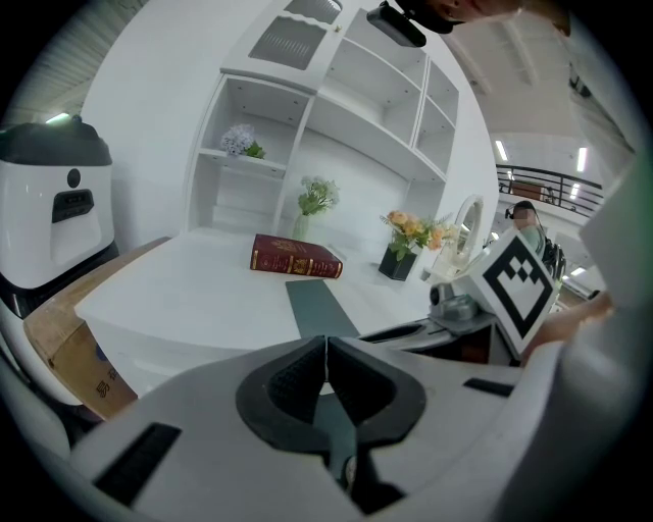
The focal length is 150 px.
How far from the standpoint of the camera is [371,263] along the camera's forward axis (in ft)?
2.25

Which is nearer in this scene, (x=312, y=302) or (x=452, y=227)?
(x=312, y=302)

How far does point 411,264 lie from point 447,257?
98.1cm

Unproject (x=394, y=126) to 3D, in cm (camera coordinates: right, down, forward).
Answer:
(31.8, -62.4, 54.8)

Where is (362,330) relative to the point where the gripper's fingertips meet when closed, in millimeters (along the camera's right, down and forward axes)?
(51, 61, 123)

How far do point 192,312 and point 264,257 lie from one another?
0.18 meters

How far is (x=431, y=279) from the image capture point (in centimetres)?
113.3

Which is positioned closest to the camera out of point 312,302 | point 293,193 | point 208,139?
point 312,302

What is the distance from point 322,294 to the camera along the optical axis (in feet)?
1.02

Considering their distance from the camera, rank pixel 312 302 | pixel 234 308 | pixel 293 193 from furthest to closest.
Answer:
pixel 293 193 → pixel 312 302 → pixel 234 308

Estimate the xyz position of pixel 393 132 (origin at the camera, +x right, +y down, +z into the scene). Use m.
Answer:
(0.311, -0.595, 0.555)

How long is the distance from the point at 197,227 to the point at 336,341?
0.57 metres

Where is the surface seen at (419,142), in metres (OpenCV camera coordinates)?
(0.573, -0.725, 0.716)

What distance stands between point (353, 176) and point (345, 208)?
0.17 meters

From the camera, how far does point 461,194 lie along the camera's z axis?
1043 millimetres

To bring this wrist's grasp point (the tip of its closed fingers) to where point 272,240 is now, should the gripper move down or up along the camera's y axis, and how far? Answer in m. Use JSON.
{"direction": "up", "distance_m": 0.111}

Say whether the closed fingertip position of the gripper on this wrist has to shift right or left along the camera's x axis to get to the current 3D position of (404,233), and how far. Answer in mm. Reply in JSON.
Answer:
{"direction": "right", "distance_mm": 236}

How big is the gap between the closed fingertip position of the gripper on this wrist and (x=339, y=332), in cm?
12.0

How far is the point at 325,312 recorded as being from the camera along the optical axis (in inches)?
10.06

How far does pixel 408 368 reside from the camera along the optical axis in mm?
53

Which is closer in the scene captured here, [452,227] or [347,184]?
[452,227]

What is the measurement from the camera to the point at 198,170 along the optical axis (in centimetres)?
32.5

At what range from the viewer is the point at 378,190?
77.6cm

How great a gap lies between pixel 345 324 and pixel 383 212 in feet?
2.54

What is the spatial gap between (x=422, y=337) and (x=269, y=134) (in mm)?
771

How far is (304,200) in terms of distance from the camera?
0.54 metres

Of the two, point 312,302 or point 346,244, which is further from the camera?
point 346,244
